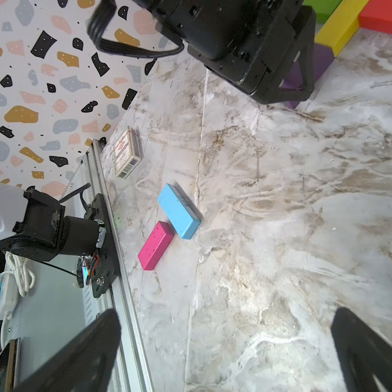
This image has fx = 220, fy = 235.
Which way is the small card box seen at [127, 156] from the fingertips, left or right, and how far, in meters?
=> left: 0.192 meters
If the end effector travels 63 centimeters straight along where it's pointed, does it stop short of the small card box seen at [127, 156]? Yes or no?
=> no
